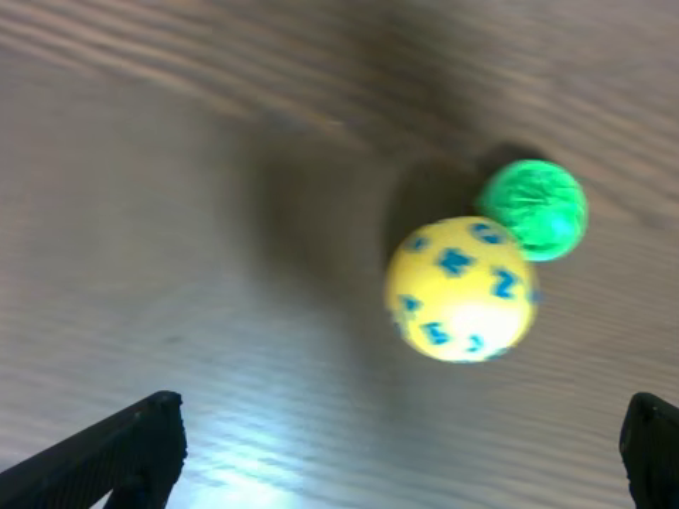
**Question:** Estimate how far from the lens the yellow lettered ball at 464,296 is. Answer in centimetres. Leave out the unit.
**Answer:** 18.2

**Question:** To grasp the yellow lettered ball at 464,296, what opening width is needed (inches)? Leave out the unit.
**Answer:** 2.4

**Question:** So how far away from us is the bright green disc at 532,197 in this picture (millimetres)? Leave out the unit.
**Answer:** 228

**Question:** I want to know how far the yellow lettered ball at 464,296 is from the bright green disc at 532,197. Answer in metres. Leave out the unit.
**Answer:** 0.075

